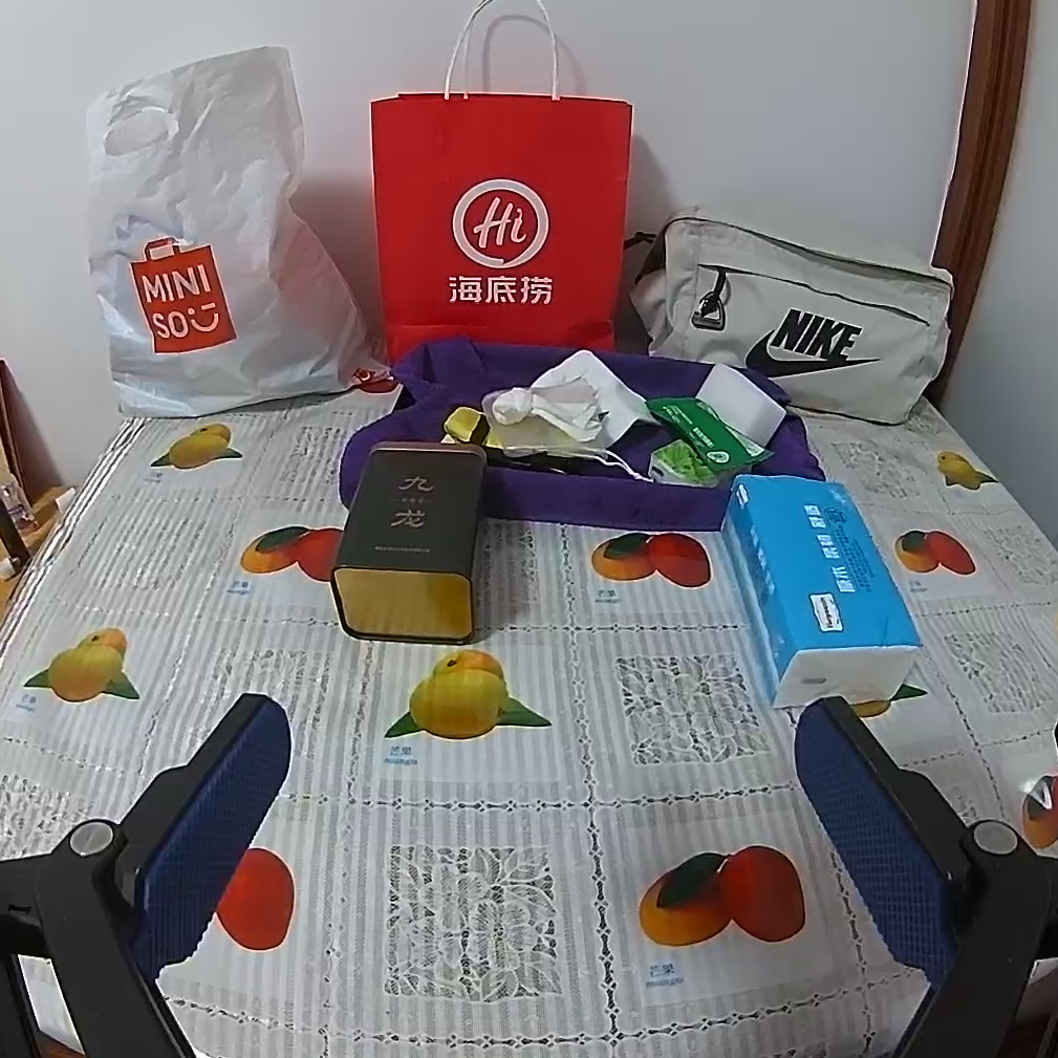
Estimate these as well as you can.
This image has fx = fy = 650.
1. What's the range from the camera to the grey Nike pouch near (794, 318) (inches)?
It's about 22.7 in away.
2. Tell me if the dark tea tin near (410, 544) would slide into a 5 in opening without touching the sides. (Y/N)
Y
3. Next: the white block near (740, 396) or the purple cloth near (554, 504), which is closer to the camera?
The purple cloth, it seems.
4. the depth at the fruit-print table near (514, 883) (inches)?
The depth is 10.5 in.
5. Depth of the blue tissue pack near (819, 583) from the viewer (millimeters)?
349 mm, roughly.
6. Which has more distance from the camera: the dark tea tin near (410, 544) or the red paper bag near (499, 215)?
The red paper bag is more distant.
